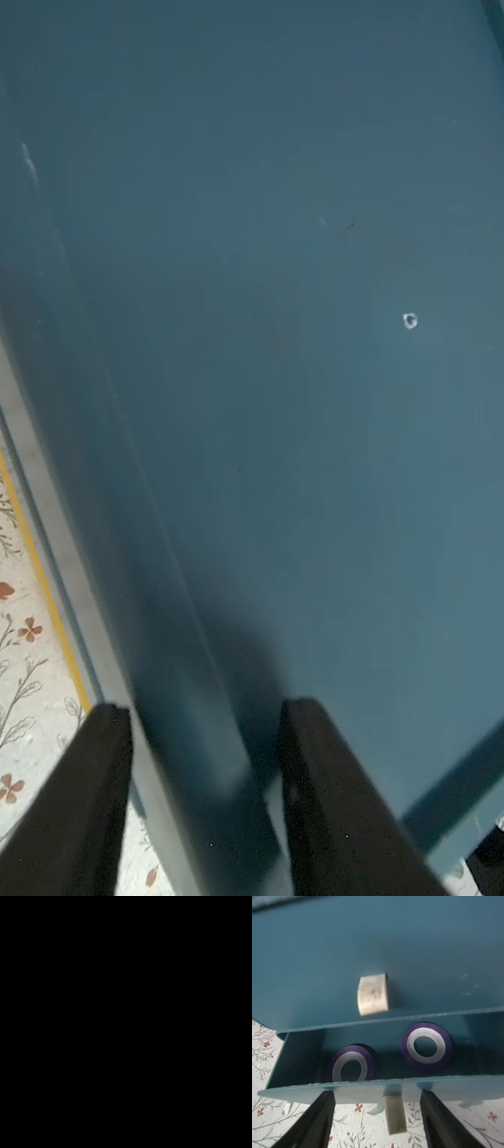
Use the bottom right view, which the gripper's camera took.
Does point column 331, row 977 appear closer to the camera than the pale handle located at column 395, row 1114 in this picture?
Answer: Yes
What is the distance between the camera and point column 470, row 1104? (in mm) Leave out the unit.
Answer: 196
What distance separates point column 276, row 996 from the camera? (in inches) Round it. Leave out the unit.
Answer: 3
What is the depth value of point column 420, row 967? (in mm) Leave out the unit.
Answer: 68
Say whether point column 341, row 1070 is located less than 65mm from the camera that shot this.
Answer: No
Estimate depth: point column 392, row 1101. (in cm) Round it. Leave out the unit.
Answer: 11
